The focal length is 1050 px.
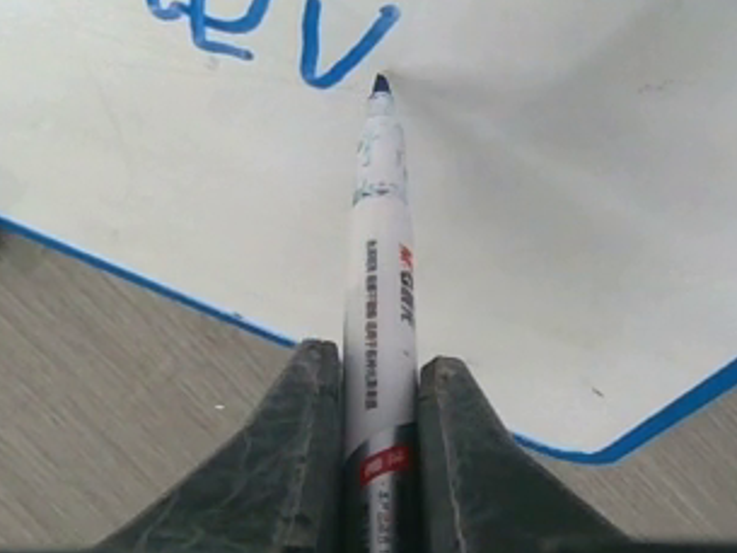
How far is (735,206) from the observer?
0.610ft

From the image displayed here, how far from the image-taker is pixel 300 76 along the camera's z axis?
20.1 cm

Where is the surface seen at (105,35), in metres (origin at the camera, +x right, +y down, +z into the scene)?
(-0.054, -0.050, 0.215)

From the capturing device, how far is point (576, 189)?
20.0cm

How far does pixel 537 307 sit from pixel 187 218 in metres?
0.10

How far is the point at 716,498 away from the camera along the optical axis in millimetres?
354

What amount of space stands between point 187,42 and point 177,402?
0.583ft

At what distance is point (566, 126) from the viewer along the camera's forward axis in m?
0.18

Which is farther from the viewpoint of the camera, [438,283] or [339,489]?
[438,283]

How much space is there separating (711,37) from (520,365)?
140 millimetres

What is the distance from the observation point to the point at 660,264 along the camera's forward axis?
21.1 cm

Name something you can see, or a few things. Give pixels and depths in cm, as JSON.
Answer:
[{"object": "slim white marker", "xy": [380, 259], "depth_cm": 15.1}]

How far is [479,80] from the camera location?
183 millimetres

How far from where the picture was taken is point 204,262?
296 mm

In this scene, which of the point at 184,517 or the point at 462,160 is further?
the point at 462,160

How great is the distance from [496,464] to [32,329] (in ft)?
0.93

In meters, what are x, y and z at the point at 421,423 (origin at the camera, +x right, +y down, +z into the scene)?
(0.006, 0.017, 0.122)

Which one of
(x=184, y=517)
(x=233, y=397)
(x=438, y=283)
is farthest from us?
(x=233, y=397)
